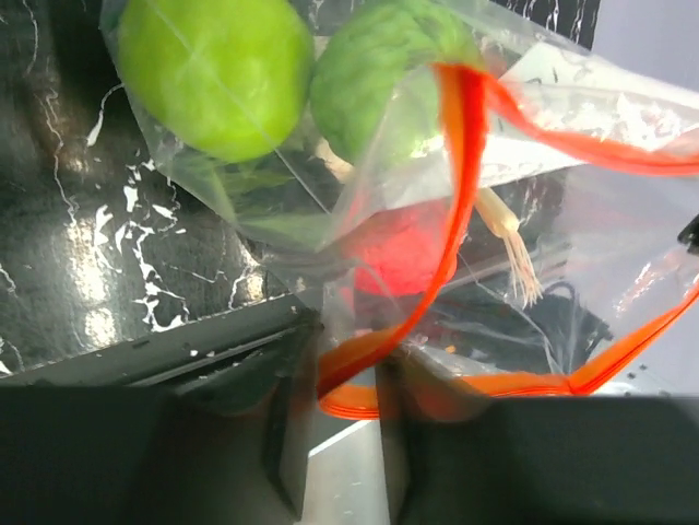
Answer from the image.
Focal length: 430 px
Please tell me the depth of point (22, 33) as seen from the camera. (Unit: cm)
19.3 centimeters

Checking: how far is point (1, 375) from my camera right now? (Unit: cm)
22.4 centimeters

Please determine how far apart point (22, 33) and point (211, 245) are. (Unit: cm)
14.1 centimeters

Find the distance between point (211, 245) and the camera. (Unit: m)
0.284 meters

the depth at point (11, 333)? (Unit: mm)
221 millimeters

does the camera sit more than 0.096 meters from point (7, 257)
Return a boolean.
True

